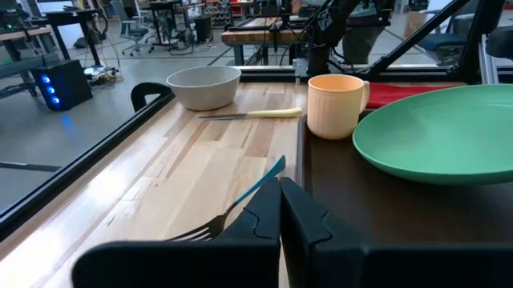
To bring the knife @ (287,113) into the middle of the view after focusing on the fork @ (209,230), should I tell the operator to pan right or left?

right

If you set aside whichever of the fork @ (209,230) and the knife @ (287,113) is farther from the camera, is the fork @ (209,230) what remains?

yes

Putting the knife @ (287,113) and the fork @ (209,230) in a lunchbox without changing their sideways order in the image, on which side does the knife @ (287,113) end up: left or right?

right

